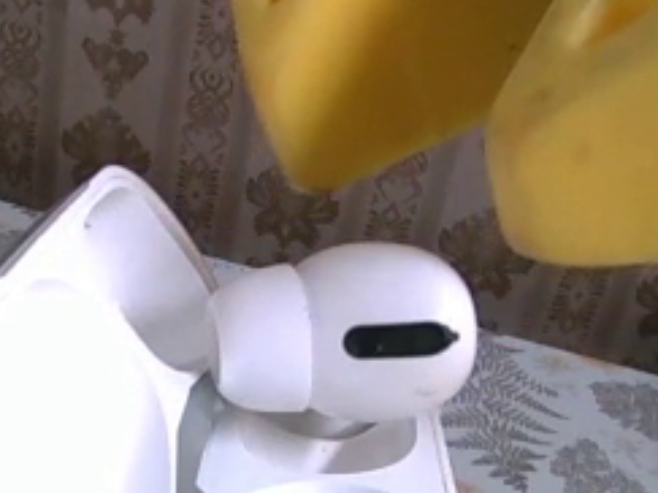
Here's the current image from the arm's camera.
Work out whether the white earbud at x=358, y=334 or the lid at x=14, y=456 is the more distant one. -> The white earbud
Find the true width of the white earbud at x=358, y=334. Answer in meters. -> 0.014 m
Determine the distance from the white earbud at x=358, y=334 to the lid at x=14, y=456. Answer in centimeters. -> 3.5 cm
